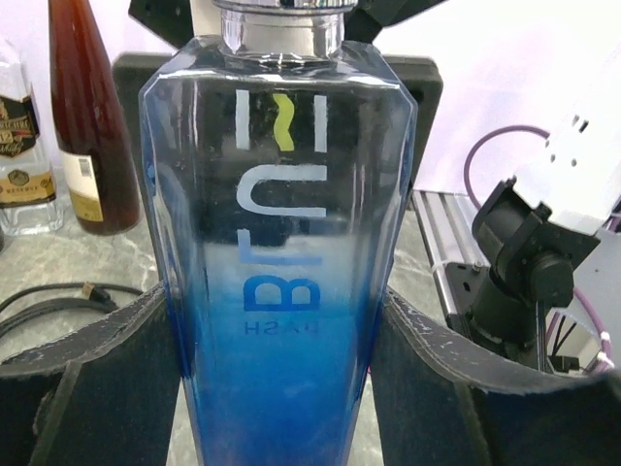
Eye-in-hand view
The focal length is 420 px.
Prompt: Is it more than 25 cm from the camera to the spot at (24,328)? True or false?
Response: True.

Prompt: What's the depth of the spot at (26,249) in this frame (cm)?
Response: Its depth is about 45.6 cm.

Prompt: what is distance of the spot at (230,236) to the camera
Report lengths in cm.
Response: The depth is 9.7 cm.

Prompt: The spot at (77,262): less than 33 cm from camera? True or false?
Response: False.

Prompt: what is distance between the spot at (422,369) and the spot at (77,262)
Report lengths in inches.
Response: ~18.1 in

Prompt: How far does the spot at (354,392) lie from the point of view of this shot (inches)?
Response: Estimated at 5.2 in.

